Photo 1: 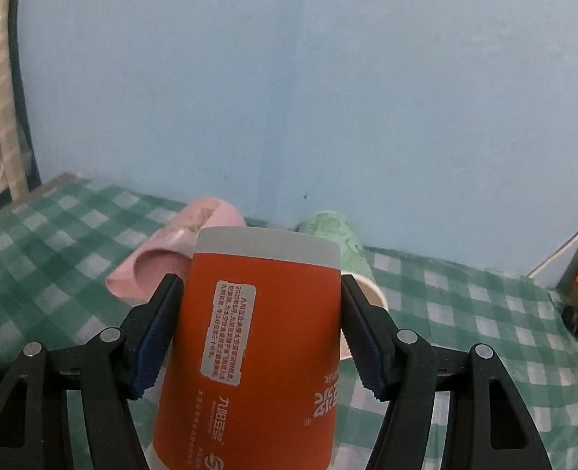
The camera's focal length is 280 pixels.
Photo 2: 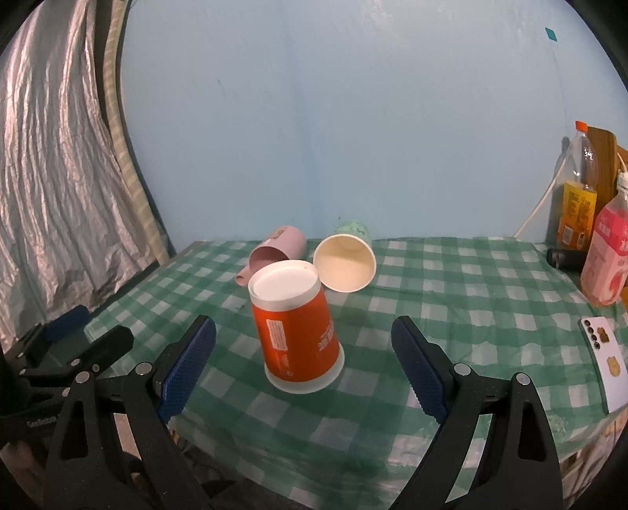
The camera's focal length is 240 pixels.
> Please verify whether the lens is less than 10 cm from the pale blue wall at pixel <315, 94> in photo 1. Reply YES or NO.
NO
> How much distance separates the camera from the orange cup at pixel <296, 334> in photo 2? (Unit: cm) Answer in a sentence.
The camera is separated from the orange cup at pixel <296, 334> in photo 2 by 18.2 cm.
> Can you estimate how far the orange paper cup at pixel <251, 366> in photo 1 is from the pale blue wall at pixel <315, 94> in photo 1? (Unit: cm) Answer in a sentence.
distance from the pale blue wall at pixel <315, 94> in photo 1 to the orange paper cup at pixel <251, 366> in photo 1 is roughly 26.9 cm
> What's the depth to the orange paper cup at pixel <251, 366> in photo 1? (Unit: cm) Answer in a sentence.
The photo places the orange paper cup at pixel <251, 366> in photo 1 at a depth of 7.7 cm.
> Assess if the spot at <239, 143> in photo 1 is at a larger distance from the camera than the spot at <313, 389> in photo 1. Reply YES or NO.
YES
